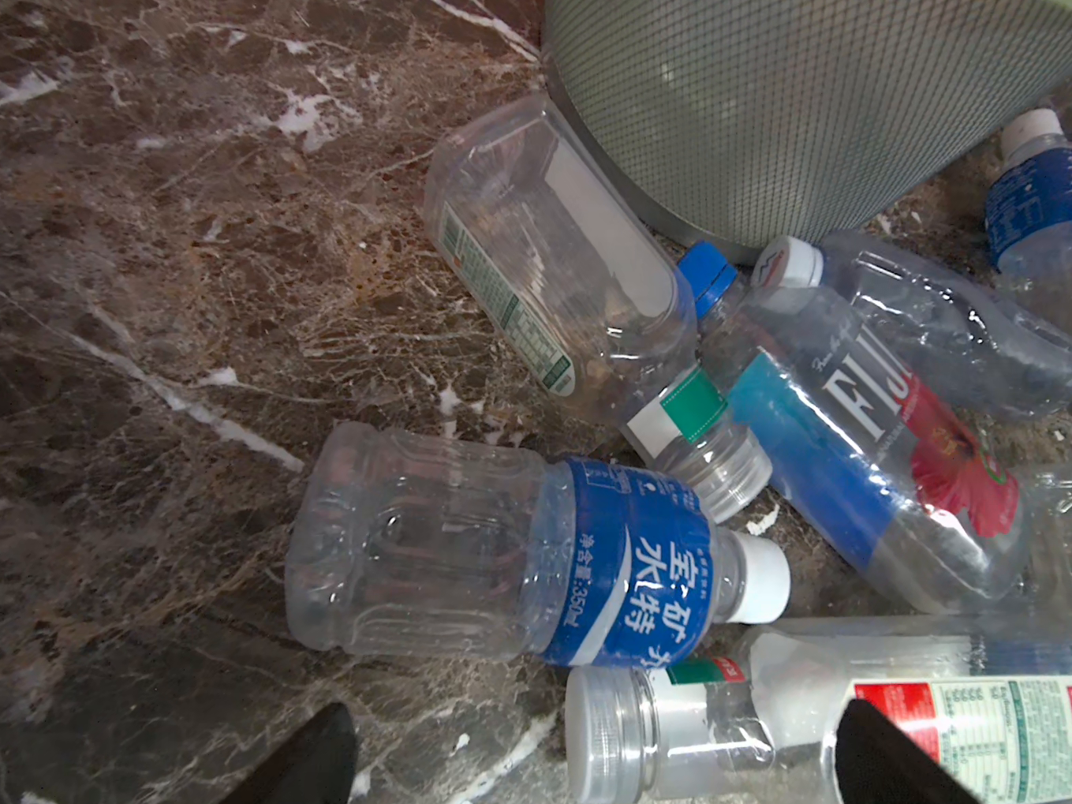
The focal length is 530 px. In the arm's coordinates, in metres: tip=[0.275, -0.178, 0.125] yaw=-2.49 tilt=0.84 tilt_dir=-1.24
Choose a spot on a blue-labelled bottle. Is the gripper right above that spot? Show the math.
Blue-labelled bottle: at (461, 548)
Going straight down, the gripper lands at: (485, 672)
Error right in the image ≈ -0.018 m
Error up in the image ≈ 0.035 m
Image right, in the arm's axes = (cos(yaw), sin(yaw)) = (cos(-2.49), sin(-2.49)) = (-0.795, -0.606)
Image up, in the arm's axes = (-sin(yaw), cos(yaw)) = (0.606, -0.795)
Move = error right × image right + error up × image up = -0.018 × (-0.795, -0.606) + 0.035 × (0.606, -0.795) = (0.036, -0.017) m
New position = tip + move = (0.275, -0.178) + (0.036, -0.017) = (0.311, -0.195) m
Distance to move = √(0.036² + (-0.017)²) = 0.040 m
Lined up (within 0.02 m)? 0.040 ≥ 0.02, so no
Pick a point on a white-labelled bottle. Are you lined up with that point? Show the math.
White-labelled bottle: at (536, 233)
Going straight down, the gripper lands at: (485, 672)
Error right in the image ≈ 0.001 m
Error up in the image ≈ 0.139 m
Image right, in the arm's axes = (cos(yaw), sin(yaw)) = (cos(-2.49), sin(-2.49)) = (-0.795, -0.606)
Image up, in the arm's axes = (-sin(yaw), cos(yaw)) = (0.606, -0.795)
Move = error right × image right + error up × image up = 0.001 × (-0.795, -0.606) + 0.139 × (0.606, -0.795) = (0.083, -0.111) m
New position = tip + move = (0.275, -0.178) + (0.083, -0.111) = (0.358, -0.289) m
Distance to move = √(0.083² + (-0.111)²) = 0.139 m
Lined up (within 0.02 m)? 0.139 ≥ 0.02, so no
